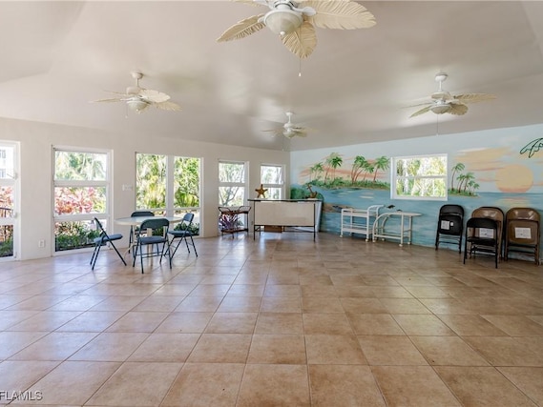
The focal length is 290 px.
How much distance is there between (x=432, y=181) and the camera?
262 inches

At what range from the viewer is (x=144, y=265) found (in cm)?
497

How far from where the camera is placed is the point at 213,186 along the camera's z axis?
25.6ft

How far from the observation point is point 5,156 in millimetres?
5153

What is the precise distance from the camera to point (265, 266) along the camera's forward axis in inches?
194

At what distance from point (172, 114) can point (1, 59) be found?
2827 mm

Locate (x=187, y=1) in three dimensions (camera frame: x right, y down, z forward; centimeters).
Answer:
(-76, -184, 270)

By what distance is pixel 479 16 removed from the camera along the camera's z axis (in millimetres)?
2729

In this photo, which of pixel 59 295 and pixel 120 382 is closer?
pixel 120 382

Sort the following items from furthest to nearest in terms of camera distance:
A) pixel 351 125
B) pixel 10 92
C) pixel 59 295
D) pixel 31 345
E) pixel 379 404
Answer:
pixel 351 125
pixel 10 92
pixel 59 295
pixel 31 345
pixel 379 404

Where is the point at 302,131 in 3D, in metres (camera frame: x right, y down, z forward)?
(0.60, -1.42, 5.69)

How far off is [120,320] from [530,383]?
3.37m

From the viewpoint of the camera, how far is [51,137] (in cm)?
548

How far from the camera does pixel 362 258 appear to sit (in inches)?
214

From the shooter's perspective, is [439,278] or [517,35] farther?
[439,278]

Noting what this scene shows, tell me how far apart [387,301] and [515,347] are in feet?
3.93

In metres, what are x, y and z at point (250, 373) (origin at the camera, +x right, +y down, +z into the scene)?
(-0.15, 1.20, 2.08)

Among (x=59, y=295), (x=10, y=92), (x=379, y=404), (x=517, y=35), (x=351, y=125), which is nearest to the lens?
(x=379, y=404)

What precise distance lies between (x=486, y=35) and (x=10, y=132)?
23.0 ft

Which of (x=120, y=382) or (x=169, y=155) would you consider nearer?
(x=120, y=382)

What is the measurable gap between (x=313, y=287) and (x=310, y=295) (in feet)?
1.04

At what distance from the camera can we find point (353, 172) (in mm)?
8064

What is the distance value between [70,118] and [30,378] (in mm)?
4861
